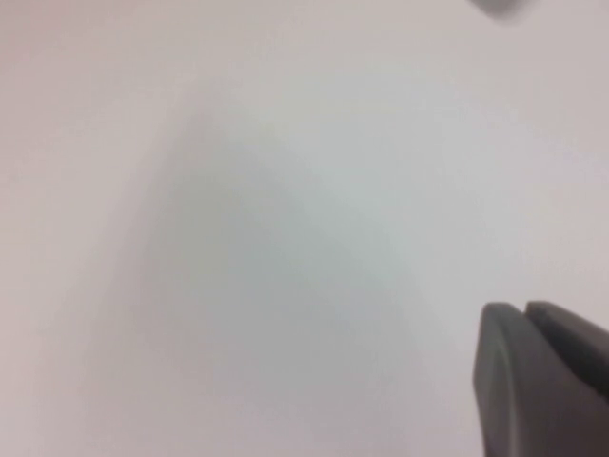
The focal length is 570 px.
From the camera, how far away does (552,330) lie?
0.306 feet

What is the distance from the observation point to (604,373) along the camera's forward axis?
0.07 metres

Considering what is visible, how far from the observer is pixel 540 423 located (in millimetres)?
48

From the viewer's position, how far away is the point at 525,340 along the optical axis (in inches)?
3.42

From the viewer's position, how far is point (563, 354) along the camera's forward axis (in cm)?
8.2

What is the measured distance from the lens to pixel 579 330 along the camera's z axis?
94 millimetres

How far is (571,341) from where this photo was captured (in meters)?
0.09
